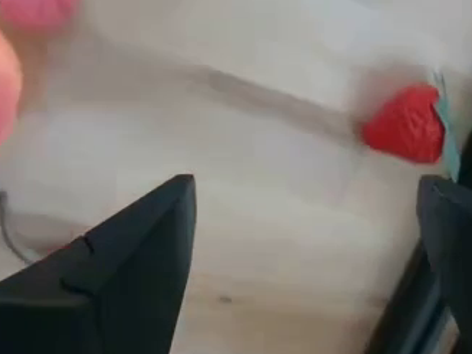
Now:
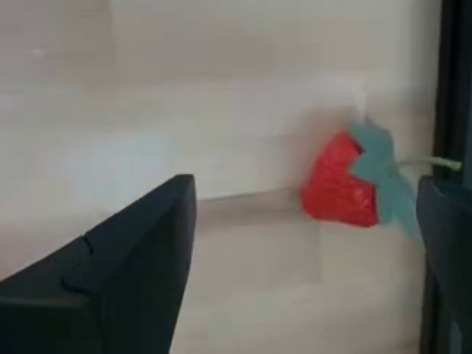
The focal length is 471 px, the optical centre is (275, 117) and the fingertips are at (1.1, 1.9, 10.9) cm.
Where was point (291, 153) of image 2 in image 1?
[366, 86]
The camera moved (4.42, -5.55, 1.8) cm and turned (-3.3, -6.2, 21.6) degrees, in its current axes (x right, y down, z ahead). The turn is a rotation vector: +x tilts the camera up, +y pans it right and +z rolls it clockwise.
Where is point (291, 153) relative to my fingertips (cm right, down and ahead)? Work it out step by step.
Match in image 1: (366, 86)
Lens distortion: small
Without the rotation = (366, 86) rotated by (3.3, 6.2, -21.6) degrees = (396, 16)
Disparity in y = 16 - 153 = -137 px
Pixels from centre = 16 - 117 = -101 px
Depth = (focal length * move down - pixels from centre * move ahead) / disparity = (471 * (-5.55) - (-101) * 1.8) / (-137) = (-2614.05 - (-181.8)) / (-137) = -2432.25 / (-137) = 17.8 cm
Right of the camera = (x - centre x) * depth / focal length = (291 - 275) * 17.8 / 471 = 0.6 cm
Down from the camera = (y - centre y) * depth / focal length = (153 - 117) * 17.8 / 471 = 1.4 cm
Offset = (right, down, depth) - fingertips = (0.6, 1.4, 17.8) - (1.1, 1.9, 10.9) = (-0.5, -0.5, 6.9) cm
Would closing now pinch that exact spot? no
